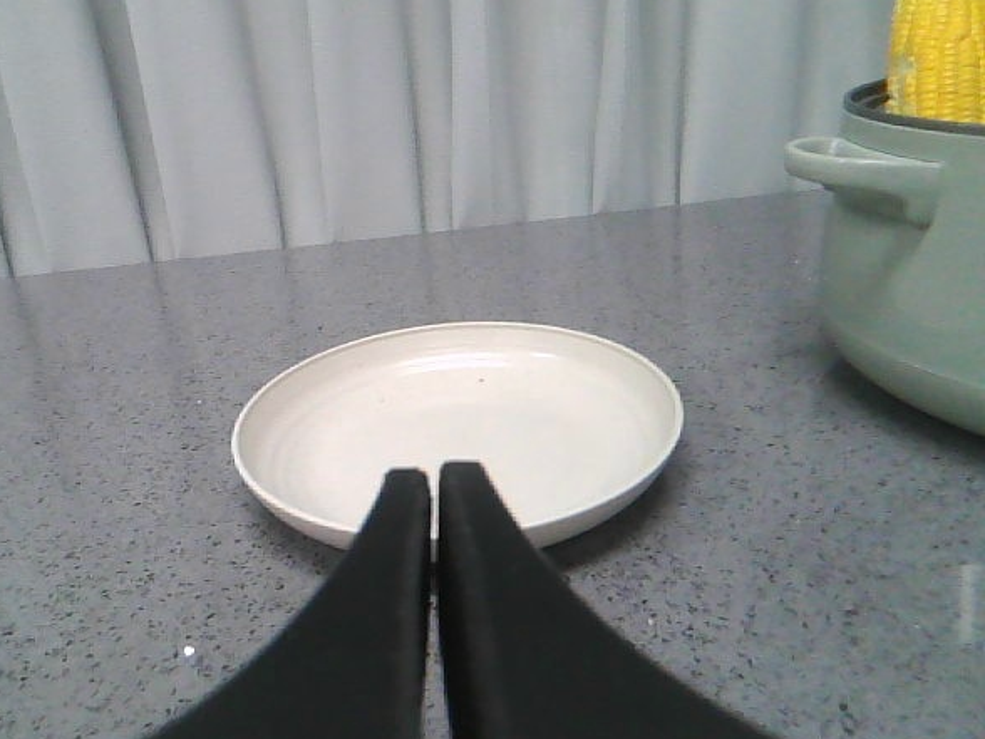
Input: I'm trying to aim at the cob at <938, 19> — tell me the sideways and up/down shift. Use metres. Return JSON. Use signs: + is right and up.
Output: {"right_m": 0.242, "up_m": 0.057}
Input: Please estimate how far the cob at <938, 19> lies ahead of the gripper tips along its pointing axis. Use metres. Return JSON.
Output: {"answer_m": 0.307}
